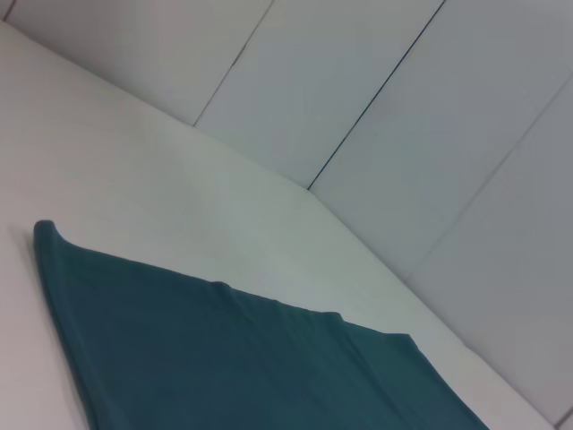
(1) Given the surface at (x=233, y=104) and the surface at (x=29, y=329), return the one closer to the camera.
Solution: The surface at (x=29, y=329)
(2) Given the surface at (x=204, y=227) and the surface at (x=309, y=223), return the one closer to the camera.
Solution: The surface at (x=204, y=227)
(3) Given the surface at (x=160, y=37) and the surface at (x=235, y=212), return the one closer to the camera.
Solution: The surface at (x=235, y=212)
(4) Estimate the distance from the camera to the surface at (x=440, y=142).
Solution: 120.5 centimeters
(5) Give an estimate of the distance between the surface at (x=29, y=329) and the surface at (x=204, y=227).
Solution: 35.1 centimeters
(6) How far is the surface at (x=309, y=223) away from the surface at (x=235, y=212)?
Solution: 29.2 centimeters
